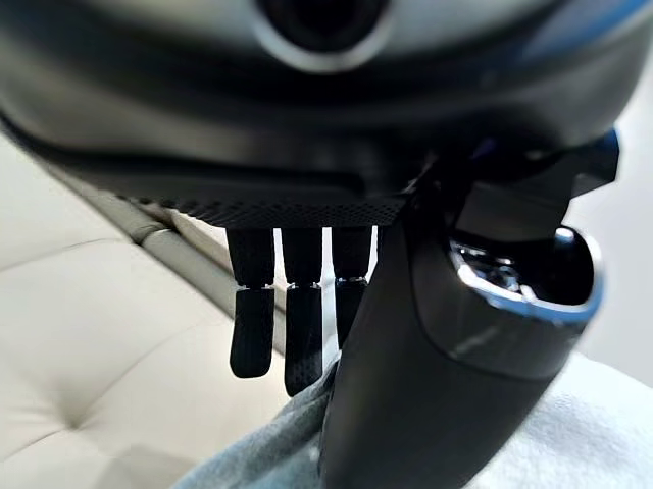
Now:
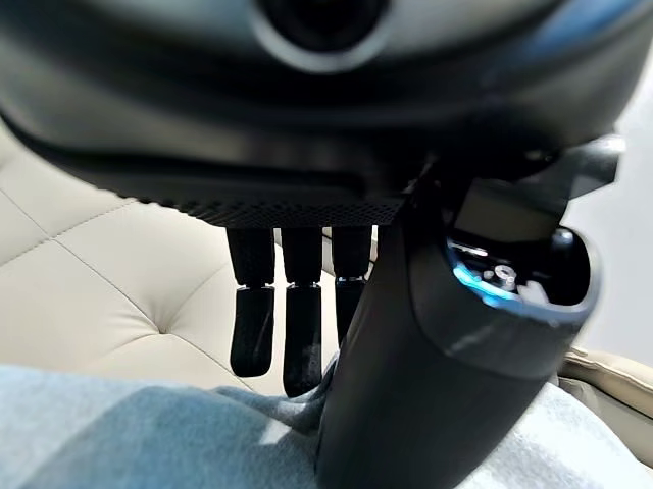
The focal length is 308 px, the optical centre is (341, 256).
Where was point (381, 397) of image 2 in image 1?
on the gripper
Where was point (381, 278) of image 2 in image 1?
on the gripper
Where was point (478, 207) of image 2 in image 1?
on the gripper
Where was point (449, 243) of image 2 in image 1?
on the gripper
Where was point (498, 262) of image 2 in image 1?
on the gripper
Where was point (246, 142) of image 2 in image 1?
on the gripper
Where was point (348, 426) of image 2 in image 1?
on the gripper
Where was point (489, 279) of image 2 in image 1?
on the gripper
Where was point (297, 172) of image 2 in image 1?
on the gripper
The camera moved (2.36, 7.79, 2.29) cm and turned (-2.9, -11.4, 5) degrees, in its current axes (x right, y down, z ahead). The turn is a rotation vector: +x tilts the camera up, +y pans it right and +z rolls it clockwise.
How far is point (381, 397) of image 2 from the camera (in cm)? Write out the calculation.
Same point in image 1: it moves with the camera, so can't triangulate
Estimated depth ≈ 6.9 cm
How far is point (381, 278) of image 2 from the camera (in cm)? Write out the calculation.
Same point in image 1: it moves with the camera, so can't triangulate
Estimated depth ≈ 6.7 cm
